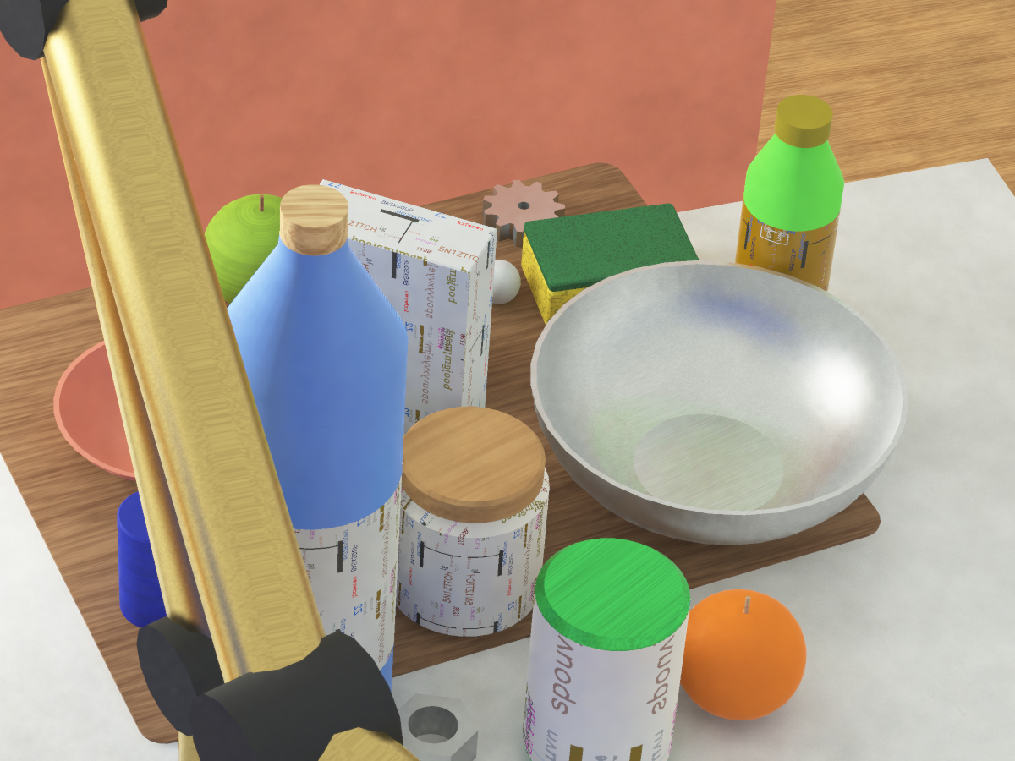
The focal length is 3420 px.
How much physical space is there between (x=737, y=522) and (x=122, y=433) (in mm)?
341

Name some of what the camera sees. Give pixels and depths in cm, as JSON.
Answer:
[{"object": "bowl", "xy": [717, 400], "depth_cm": 187.5}, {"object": "gear", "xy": [518, 209], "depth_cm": 198.0}]

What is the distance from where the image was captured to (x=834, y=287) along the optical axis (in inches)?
77.33

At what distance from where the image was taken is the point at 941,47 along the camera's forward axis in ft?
10.60

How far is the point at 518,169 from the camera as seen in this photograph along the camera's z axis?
240.0cm

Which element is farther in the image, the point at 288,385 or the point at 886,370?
the point at 886,370

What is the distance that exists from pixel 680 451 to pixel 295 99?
0.55 metres

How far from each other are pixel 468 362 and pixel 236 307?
0.21 meters

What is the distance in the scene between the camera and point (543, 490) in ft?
5.61

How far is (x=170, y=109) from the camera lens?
7.426 feet

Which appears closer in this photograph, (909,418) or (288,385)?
(288,385)

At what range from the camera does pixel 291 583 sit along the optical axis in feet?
4.15

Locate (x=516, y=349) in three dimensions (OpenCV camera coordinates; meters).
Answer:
(0.005, -0.017, 1.906)

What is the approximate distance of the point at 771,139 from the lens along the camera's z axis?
72.82 inches

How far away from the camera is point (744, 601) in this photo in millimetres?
1688

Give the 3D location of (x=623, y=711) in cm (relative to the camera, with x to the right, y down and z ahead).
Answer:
(5.5, 15.7, 162.6)

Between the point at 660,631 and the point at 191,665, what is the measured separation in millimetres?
234

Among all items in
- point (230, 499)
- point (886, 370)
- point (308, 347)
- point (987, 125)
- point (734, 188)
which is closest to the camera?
point (230, 499)
